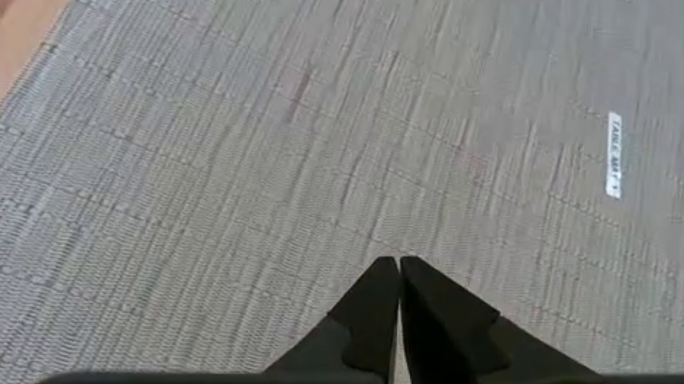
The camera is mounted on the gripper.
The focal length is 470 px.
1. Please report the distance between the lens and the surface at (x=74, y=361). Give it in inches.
6.0 inches
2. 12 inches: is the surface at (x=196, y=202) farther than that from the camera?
No
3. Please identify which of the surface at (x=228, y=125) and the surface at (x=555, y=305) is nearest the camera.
The surface at (x=228, y=125)
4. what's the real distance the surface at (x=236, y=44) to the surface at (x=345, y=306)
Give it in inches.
5.8 inches
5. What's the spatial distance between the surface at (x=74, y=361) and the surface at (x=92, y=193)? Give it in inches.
2.2 inches
